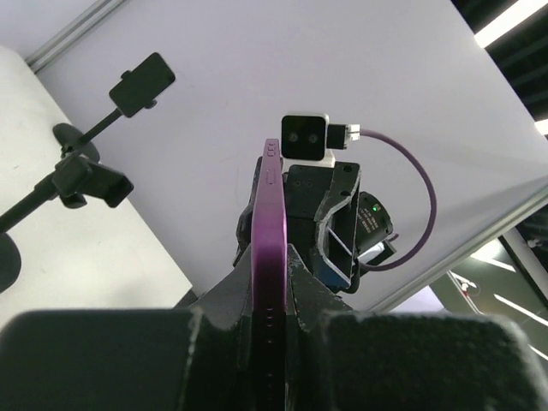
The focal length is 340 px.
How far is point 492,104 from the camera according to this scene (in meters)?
0.83

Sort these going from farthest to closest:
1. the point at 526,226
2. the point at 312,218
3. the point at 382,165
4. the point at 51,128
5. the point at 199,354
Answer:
the point at 526,226, the point at 382,165, the point at 51,128, the point at 312,218, the point at 199,354

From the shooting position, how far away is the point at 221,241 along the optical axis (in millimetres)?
878

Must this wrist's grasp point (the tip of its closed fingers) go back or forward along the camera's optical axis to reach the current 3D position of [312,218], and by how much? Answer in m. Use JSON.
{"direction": "forward", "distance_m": 0.119}

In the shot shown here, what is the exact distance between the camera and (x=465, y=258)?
83.4cm

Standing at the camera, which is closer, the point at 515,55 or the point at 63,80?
the point at 63,80

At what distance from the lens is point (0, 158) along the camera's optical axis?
51.0 centimetres

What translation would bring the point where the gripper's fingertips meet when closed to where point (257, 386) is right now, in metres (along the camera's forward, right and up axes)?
(-0.065, -0.003, -0.027)

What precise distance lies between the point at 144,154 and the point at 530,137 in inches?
38.50

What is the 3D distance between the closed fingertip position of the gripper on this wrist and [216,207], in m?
0.74

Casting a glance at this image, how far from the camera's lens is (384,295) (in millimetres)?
860

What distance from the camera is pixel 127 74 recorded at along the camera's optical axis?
2.288ft

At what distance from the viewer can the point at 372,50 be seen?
0.83m

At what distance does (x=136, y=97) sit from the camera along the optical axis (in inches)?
27.95

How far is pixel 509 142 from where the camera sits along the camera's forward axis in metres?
0.83

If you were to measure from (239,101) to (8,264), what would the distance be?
2.004 feet

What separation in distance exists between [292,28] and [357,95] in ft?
0.76

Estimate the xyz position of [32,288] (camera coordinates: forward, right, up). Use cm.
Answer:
(41.4, -30.4, -9.6)

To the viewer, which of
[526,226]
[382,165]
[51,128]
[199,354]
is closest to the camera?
[199,354]

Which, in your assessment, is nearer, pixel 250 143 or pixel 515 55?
pixel 250 143

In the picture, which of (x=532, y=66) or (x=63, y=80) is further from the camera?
(x=532, y=66)

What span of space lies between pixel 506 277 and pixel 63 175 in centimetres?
319.4

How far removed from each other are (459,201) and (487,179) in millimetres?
89

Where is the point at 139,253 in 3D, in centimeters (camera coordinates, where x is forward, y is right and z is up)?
(70.3, -28.5, -8.8)

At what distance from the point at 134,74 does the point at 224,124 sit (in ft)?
0.78

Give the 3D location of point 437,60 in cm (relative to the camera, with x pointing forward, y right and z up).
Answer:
(82.2, 40.1, 37.2)

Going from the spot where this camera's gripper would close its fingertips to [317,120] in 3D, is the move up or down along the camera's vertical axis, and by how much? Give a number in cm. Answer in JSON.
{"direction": "up", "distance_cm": 9.9}
